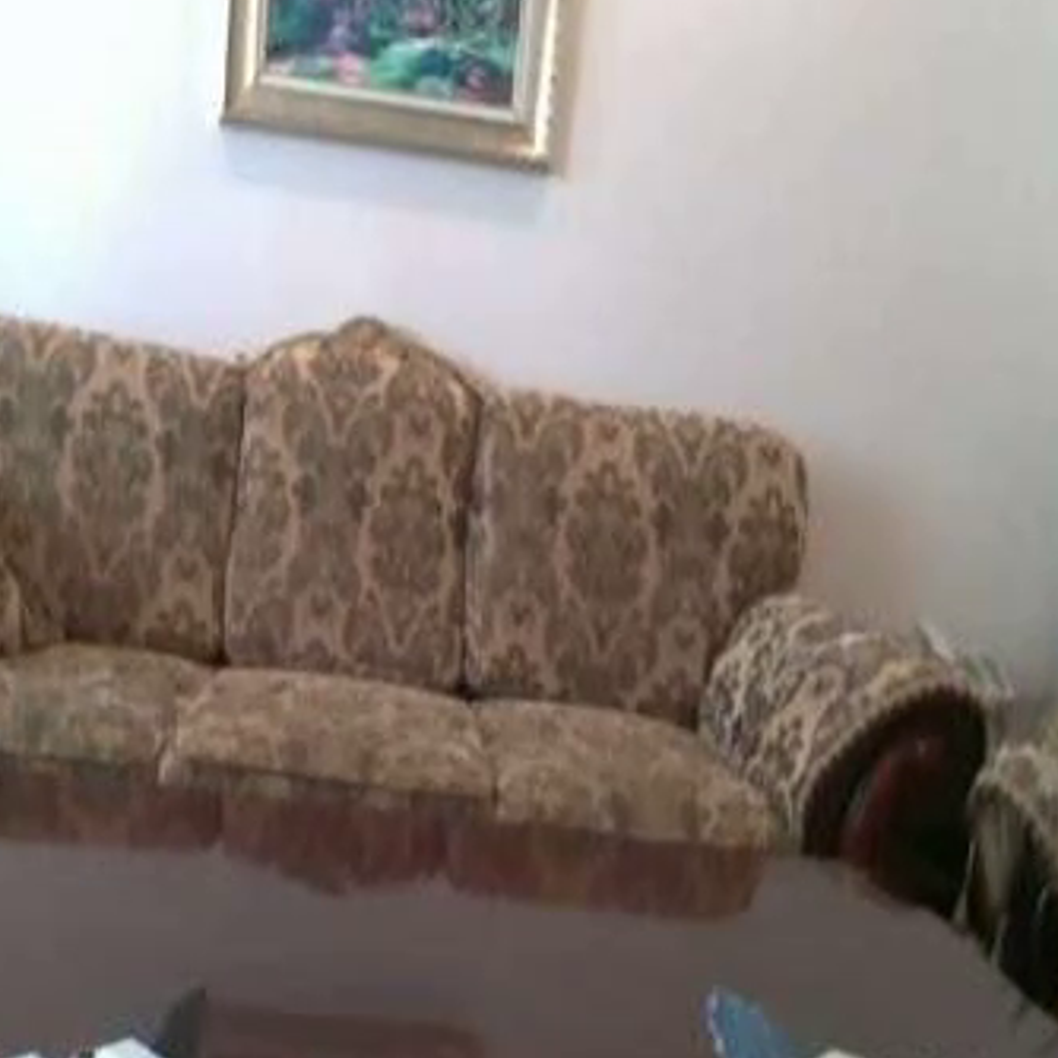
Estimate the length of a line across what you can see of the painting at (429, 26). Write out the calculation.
True span: about 80.2 cm
Edge pixels: (231, 14), (563, 35)
Span in the image = sqrt((563 - 231)^2 + (35 - 14)^2) = 333 px
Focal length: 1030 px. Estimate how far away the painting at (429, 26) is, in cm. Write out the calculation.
Depth = focal length * true span / span in the image = 1030 * 80.2 / 333 = 248.1 cm
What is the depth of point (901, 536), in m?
2.662
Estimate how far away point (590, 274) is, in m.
2.578
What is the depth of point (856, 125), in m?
2.536
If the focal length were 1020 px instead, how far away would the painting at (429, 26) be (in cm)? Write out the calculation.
Depth = focal length * true span / span in the image = 1020 * 80.2 / 333 = 245.7 cm
